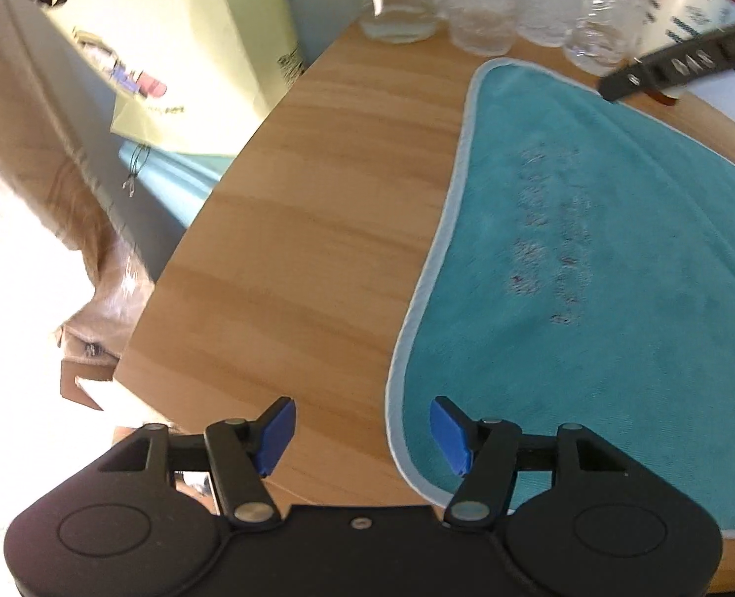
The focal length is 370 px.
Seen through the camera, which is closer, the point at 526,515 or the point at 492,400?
the point at 526,515

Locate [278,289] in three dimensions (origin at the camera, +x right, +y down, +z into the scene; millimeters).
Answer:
(-59, -6, 243)

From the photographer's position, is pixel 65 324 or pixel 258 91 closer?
pixel 258 91

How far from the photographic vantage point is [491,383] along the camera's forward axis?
20.0 cm

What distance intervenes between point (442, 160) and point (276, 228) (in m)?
0.132

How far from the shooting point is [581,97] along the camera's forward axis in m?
0.274

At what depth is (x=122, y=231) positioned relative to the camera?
2.230 ft

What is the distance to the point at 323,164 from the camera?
0.277m

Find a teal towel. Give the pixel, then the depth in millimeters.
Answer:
(585,282), 211 millimeters

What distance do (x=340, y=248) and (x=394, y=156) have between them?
8.7 cm

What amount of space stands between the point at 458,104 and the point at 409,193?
111mm

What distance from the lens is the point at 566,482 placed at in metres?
0.061

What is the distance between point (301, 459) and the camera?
0.664 ft

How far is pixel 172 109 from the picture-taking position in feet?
1.240

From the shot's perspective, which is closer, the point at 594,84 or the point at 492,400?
the point at 492,400

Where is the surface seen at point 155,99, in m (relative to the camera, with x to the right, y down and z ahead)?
(-0.266, -0.255, 0.367)

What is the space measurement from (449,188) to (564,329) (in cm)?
12.4

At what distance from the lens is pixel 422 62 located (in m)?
0.311

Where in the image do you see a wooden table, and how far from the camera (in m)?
[290,252], 0.252 m
